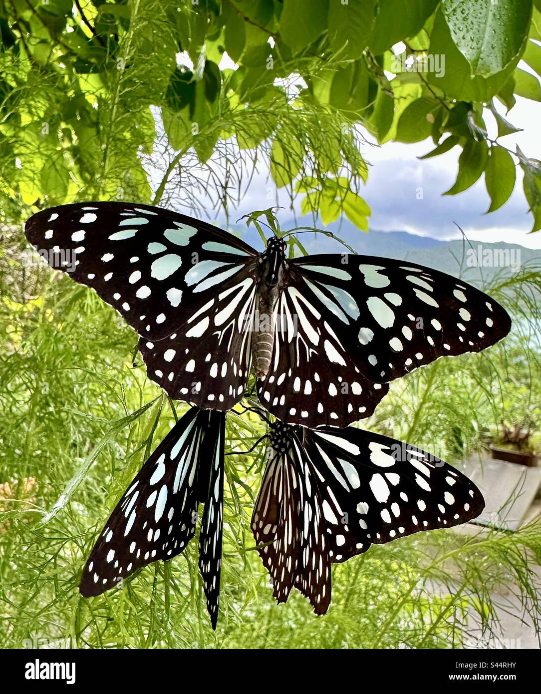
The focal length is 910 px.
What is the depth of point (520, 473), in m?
0.237
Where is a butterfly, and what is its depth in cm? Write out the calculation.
Position in the image: (264, 309)
Endpoints: (32, 243), (496, 341)
Apparent span = √((496 - 32)² + (341 - 243)²) = 474 px
Physical span ≈ 8.6 cm
Distance from the camera = focal length × physical span / apparent span = 910 × 8.6 / 474 = 16.5 cm
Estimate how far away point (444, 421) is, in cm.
22.1
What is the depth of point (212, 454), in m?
0.177
